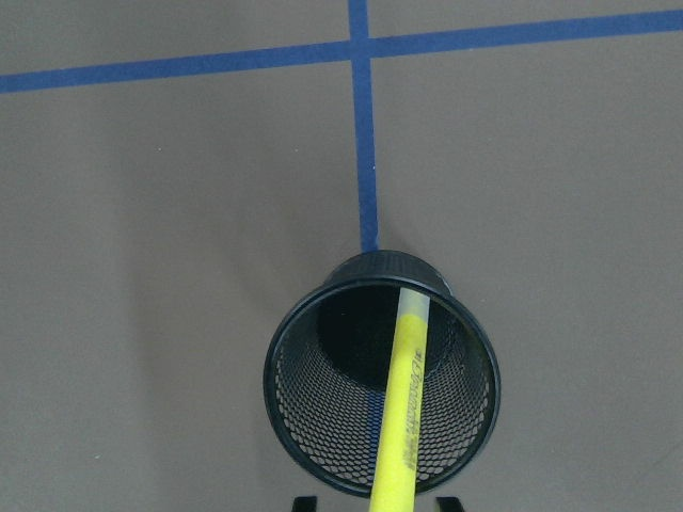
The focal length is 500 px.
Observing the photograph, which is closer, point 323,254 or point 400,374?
point 400,374

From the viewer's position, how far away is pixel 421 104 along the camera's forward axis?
0.264m

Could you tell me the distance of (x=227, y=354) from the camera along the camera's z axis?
0.297 meters

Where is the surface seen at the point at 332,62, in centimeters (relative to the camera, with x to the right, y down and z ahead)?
(-0.5, -10.5, 26.6)

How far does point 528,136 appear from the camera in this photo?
10.23 inches

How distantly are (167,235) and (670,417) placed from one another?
30.3 centimetres

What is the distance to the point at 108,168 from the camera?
28.9 cm

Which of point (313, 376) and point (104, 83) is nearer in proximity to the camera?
point (313, 376)

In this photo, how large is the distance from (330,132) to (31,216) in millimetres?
188

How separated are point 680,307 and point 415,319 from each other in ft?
0.492

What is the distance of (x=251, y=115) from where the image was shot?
27.5 centimetres

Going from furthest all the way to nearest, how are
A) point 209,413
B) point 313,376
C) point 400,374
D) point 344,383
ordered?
point 209,413 > point 344,383 > point 313,376 > point 400,374

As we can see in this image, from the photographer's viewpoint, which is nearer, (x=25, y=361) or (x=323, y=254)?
(x=323, y=254)

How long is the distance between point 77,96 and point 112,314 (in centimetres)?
12.9

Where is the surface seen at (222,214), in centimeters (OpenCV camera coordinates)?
(-6.8, -2.5, 28.5)

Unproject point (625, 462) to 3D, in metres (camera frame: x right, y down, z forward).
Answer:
(0.161, 0.116, 0.279)

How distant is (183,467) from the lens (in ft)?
1.024

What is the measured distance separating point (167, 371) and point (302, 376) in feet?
0.361

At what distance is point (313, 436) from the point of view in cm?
21.2

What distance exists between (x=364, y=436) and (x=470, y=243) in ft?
0.381

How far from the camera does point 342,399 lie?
25.6 centimetres

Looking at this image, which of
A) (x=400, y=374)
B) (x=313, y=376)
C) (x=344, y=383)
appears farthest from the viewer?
(x=344, y=383)

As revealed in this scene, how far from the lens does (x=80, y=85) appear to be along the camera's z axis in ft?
0.930
